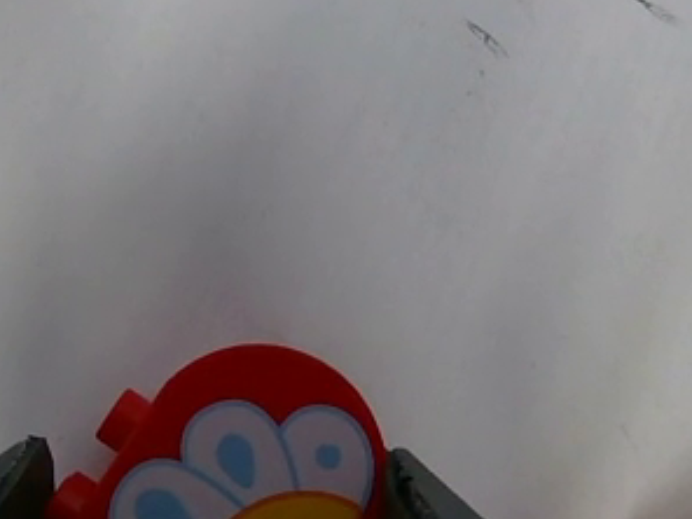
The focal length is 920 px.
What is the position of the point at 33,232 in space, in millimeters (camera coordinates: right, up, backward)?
(-56, 5, -160)

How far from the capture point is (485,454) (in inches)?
6.72

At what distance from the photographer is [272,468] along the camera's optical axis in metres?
0.12

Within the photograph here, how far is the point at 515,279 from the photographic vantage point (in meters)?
0.18

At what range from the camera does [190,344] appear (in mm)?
163

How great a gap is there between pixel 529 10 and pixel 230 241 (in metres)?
0.08

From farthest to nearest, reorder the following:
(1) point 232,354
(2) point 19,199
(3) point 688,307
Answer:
(3) point 688,307 → (2) point 19,199 → (1) point 232,354

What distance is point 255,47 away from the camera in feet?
0.58

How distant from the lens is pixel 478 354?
17.4 cm

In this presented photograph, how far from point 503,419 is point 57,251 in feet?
0.29

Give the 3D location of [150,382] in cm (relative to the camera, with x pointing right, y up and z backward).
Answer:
(-3.5, -2.2, -16.0)

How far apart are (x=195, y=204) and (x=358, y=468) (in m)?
0.06

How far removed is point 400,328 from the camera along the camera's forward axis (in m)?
0.17

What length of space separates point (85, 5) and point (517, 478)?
0.12m

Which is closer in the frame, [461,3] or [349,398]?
[349,398]

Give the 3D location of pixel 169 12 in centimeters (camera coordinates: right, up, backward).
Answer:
(-3.3, 4.6, -17.4)

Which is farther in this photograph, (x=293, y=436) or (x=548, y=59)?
(x=548, y=59)

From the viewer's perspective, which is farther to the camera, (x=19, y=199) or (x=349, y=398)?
(x=19, y=199)

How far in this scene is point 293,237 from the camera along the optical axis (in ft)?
0.56

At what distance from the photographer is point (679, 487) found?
7.00 inches

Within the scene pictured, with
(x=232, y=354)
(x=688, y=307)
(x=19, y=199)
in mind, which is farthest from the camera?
(x=688, y=307)

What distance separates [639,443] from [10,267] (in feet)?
0.40

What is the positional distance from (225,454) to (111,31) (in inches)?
3.45
